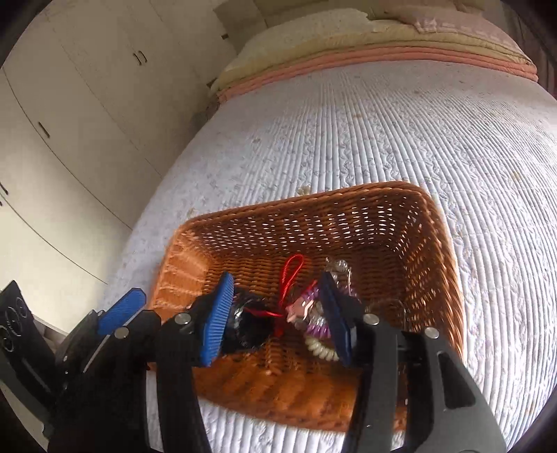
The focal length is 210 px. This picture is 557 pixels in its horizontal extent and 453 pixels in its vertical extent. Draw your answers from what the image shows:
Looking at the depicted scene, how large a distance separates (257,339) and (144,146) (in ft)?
4.57

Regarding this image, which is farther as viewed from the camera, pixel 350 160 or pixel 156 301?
pixel 350 160

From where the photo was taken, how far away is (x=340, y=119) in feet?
1.26

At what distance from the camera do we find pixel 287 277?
0.21 m

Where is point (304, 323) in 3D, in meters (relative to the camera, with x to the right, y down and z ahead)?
(0.021, 0.075, 0.154)

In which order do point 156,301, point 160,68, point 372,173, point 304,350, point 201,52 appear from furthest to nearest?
point 201,52
point 160,68
point 372,173
point 156,301
point 304,350

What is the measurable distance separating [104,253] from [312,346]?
47.04 inches

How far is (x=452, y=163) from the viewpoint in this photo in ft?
0.73

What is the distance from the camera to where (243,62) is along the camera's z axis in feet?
2.50

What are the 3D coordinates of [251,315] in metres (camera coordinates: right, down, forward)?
(-0.022, 0.072, 0.165)

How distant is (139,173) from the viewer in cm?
108.6

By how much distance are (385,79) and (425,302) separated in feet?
2.03

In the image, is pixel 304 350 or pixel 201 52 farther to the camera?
pixel 201 52

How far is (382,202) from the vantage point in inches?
6.79

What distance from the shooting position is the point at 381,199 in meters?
0.17

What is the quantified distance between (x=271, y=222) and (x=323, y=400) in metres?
0.17

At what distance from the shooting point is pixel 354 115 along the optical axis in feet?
1.25
